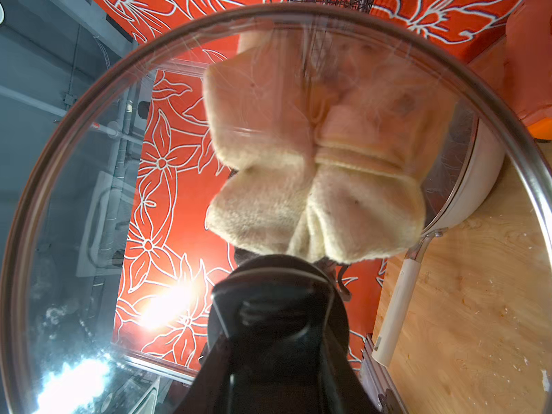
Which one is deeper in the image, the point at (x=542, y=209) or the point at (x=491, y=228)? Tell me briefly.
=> The point at (x=491, y=228) sits farther back.
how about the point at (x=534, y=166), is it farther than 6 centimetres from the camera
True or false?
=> True
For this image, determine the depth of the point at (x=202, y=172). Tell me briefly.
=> About 86.5 centimetres.
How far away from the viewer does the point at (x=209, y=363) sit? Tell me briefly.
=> It's 7.7 centimetres away.
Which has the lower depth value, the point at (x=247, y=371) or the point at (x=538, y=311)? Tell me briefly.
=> The point at (x=247, y=371), by the look of it.
